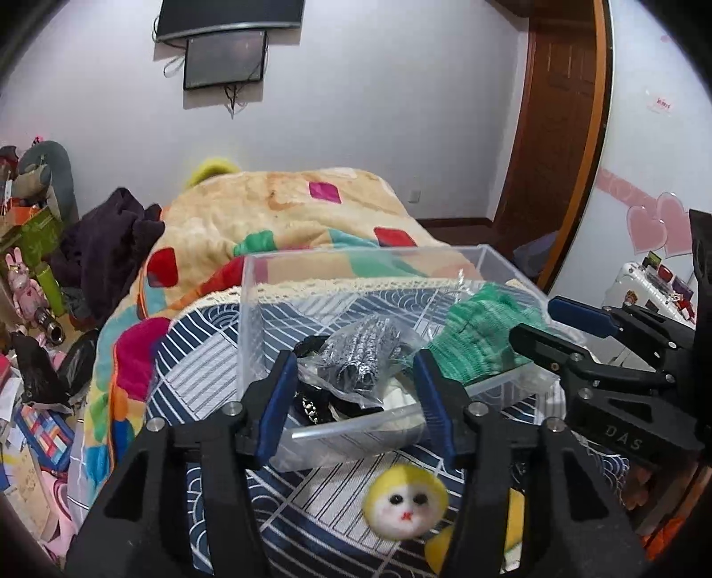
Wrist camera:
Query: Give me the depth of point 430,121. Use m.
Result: 1.501
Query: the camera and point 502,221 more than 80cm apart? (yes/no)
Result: Yes
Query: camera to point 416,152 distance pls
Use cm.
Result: 161.9
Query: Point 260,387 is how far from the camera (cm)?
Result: 8.8
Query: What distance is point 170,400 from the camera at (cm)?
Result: 16.9
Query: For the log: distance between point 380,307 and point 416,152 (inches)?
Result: 64.8
